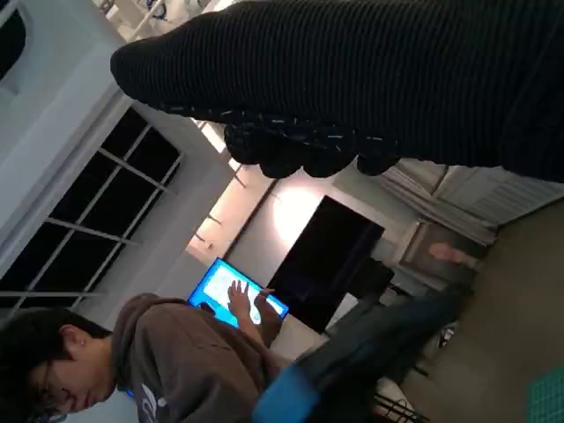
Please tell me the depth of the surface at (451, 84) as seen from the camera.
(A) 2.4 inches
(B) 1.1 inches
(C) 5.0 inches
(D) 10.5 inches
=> (A) 2.4 inches
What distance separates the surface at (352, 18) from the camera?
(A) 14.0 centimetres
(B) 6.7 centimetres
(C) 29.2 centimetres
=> (B) 6.7 centimetres
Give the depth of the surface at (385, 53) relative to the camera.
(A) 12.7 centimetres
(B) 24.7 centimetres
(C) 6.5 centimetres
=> (C) 6.5 centimetres
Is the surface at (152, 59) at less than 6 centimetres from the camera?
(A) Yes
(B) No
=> (B) No
